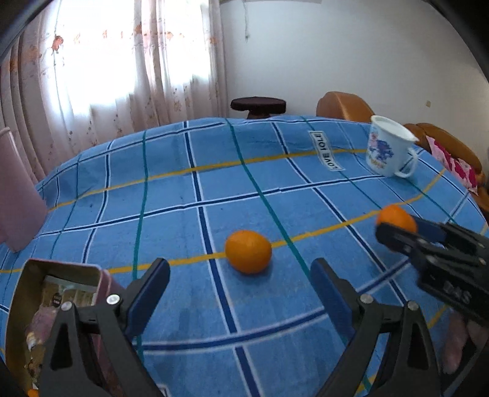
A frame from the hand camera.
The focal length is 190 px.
(1) Verify: width of the orange at x=248, y=251 > 2.3 centimeters? Return a boolean.
Solution: True
(2) Which of the orange at x=248, y=251 and the white printed mug at x=391, y=141 is at the greater distance from the camera?
Solution: white printed mug
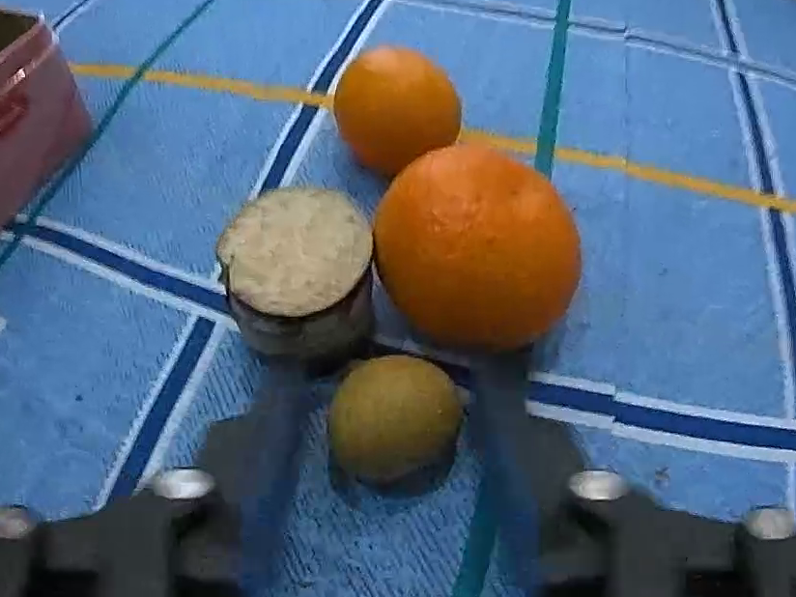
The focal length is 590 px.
(3) Verify: width of the small yellow-brown fruit at x=395, y=413 > 1 centimeter? Return a boolean.
Solution: True
